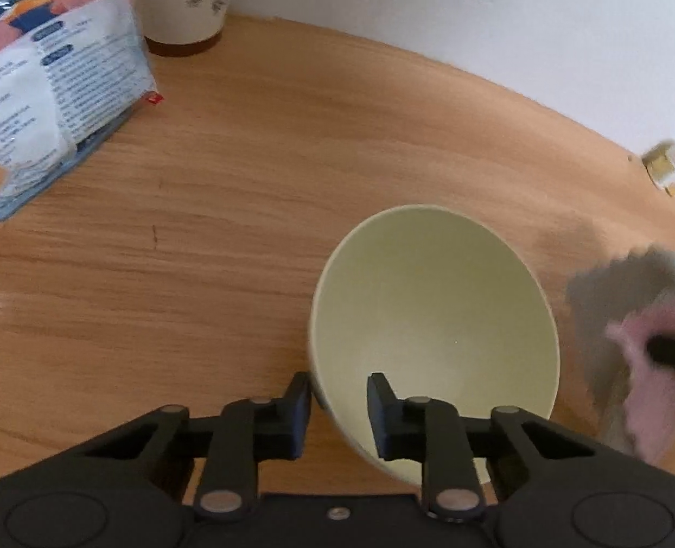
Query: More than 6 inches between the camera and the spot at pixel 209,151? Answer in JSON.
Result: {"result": true}
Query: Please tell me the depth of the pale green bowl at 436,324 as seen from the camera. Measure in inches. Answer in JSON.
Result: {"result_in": 7}
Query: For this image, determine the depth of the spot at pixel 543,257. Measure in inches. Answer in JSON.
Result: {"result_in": 12}
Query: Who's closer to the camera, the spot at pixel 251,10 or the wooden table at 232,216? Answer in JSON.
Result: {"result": "wooden table at 232,216"}
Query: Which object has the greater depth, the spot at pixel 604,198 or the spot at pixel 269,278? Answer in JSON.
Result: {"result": "spot at pixel 604,198"}
